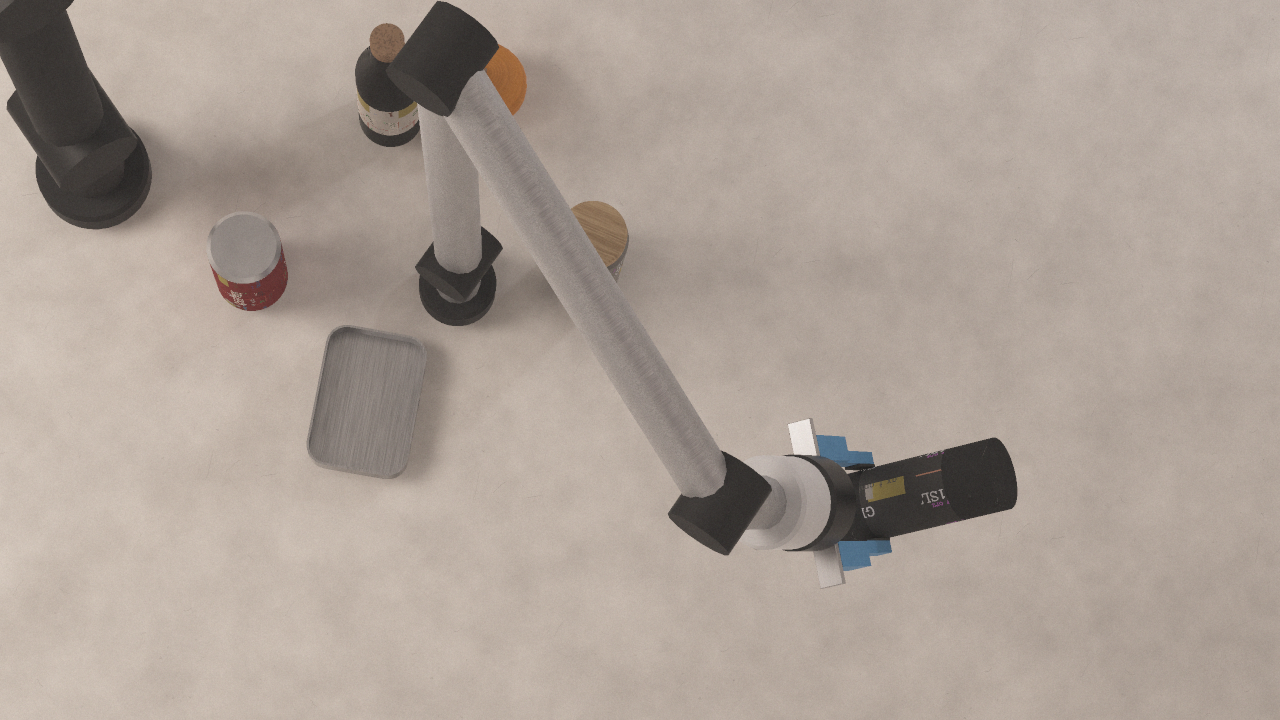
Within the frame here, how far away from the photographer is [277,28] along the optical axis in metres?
2.517

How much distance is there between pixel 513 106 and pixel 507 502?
367mm

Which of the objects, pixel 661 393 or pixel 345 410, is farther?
pixel 345 410

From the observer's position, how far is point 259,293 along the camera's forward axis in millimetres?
2395

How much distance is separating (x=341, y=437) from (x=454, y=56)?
2.326ft

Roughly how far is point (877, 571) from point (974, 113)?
0.455 meters

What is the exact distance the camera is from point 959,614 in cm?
245.8

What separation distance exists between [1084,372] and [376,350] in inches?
26.26

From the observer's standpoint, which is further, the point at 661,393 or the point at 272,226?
the point at 272,226

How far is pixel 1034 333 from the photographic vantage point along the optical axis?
2516 mm

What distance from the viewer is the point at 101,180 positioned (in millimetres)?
2391

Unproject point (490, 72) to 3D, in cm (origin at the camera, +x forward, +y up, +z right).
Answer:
(244.9, 26.5, -13.8)

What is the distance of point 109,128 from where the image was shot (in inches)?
89.59

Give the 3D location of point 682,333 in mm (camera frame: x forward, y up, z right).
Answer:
(2489, 25, 40)

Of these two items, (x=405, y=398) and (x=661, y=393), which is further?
(x=405, y=398)

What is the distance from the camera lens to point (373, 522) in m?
2.432

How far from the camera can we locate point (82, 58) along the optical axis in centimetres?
213.2
